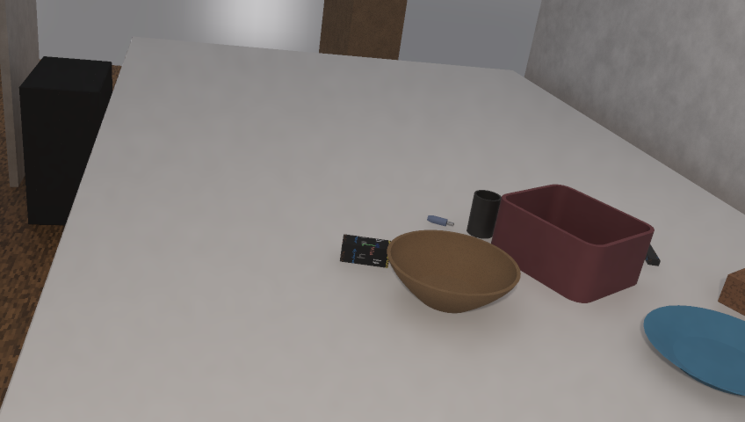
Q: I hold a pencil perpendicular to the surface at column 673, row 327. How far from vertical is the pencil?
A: Approx. 28°.
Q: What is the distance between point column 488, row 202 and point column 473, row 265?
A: Approx. 5.6 in.
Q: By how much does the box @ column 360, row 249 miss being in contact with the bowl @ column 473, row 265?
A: Approx. 0.8 in.
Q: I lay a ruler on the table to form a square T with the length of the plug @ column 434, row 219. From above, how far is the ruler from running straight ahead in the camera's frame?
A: Approx. 18°.
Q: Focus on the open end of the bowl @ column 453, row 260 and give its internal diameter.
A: Approx. 5.8 in.
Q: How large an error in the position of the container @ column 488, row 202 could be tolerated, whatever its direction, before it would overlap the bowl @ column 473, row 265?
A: Approx. 4.3 in.
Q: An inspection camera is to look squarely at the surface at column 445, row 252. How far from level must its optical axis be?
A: Approx. 41°.
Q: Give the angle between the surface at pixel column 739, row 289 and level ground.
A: Approx. 90°.
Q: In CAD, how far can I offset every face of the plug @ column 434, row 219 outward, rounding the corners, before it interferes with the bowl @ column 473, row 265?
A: Approx. 5.1 in.
